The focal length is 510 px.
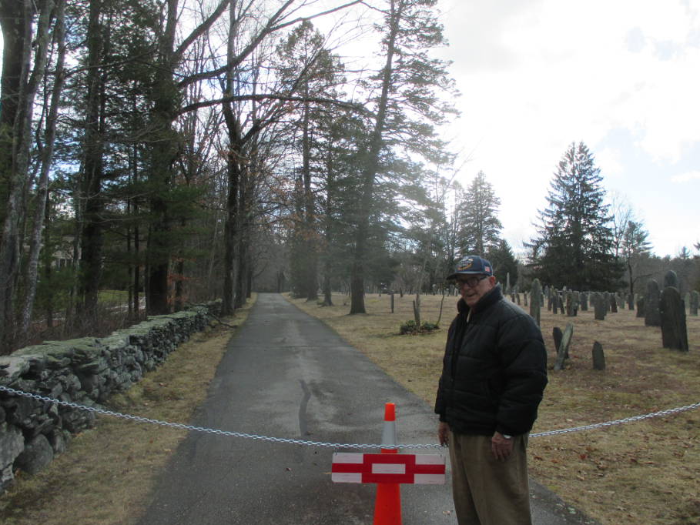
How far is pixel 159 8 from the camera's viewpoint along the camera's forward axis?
14.7m

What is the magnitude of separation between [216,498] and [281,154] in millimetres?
22661

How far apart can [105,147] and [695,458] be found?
44.3 ft

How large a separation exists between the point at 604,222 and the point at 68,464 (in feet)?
179

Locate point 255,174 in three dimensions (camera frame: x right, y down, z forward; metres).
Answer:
(-4.35, -4.05, 23.80)

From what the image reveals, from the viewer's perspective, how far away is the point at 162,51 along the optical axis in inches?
560

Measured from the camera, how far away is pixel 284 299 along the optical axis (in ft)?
171

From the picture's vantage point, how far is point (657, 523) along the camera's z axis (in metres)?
3.73

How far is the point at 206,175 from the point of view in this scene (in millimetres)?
24867

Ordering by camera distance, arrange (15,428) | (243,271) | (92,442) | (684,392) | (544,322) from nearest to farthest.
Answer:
(15,428) → (92,442) → (684,392) → (544,322) → (243,271)

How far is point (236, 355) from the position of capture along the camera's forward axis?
1250 cm

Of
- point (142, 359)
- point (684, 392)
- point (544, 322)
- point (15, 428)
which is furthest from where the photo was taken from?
point (544, 322)

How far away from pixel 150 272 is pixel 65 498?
13.6 metres

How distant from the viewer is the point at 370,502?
4173 mm

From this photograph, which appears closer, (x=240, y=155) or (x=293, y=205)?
(x=240, y=155)

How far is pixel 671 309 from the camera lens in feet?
33.5

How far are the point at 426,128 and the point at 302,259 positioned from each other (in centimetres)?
1216

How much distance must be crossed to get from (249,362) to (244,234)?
18117mm

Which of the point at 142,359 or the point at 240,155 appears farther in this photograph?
the point at 240,155

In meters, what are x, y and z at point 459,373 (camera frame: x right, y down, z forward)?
(0.62, 0.63, 2.91)

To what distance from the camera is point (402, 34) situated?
82.5 feet

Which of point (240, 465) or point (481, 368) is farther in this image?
point (240, 465)

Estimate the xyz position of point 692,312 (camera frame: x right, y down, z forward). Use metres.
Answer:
(13.56, 1.99, 20.14)
